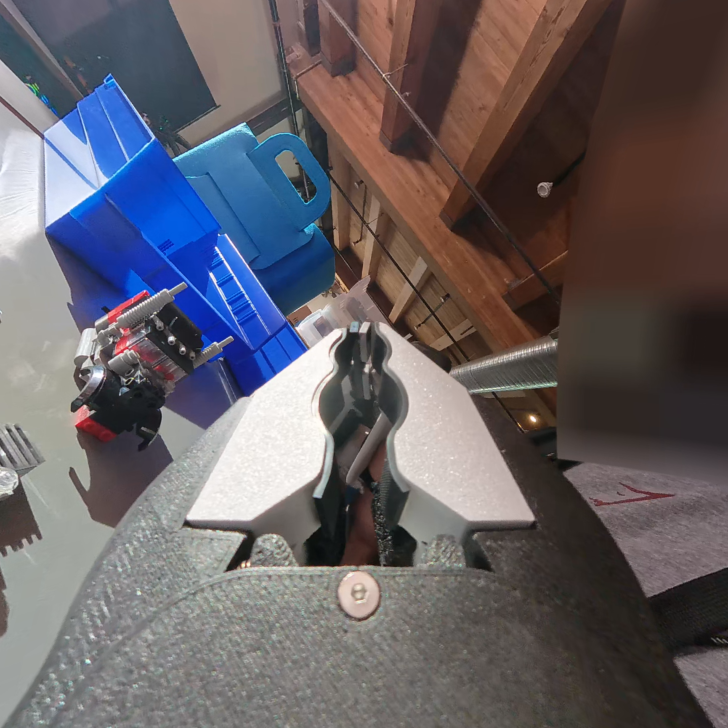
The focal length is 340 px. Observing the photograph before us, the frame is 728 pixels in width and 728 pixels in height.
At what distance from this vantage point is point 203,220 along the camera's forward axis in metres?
0.533

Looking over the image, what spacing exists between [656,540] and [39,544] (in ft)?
0.894

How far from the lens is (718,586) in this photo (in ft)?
0.487

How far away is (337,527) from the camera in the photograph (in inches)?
8.79

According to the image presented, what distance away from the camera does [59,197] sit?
255 millimetres

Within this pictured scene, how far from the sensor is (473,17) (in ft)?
8.672

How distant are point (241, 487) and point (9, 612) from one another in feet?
0.263

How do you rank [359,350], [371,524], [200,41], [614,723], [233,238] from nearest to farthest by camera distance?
[614,723]
[359,350]
[371,524]
[233,238]
[200,41]

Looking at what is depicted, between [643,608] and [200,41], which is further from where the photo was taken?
[200,41]

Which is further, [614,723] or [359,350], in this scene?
[359,350]

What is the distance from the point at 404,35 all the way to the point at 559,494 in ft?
13.236

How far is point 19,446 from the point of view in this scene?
4.24 inches

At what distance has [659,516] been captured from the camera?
19.4 cm

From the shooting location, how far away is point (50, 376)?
0.503 feet

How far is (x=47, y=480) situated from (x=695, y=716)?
0.174 meters

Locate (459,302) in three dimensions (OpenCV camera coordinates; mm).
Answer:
(1160, -745, 4204)

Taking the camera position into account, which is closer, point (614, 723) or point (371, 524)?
point (614, 723)

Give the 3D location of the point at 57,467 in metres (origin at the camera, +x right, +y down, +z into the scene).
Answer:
(-0.117, 0.040, 0.127)

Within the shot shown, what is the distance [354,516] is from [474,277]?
419.6 cm

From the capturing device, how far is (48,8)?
259.6 centimetres

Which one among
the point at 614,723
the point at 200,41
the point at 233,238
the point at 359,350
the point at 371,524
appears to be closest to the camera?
the point at 614,723

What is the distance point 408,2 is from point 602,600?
391.7cm

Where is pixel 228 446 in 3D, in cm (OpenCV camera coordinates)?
(-3.2, 2.0, 7.9)
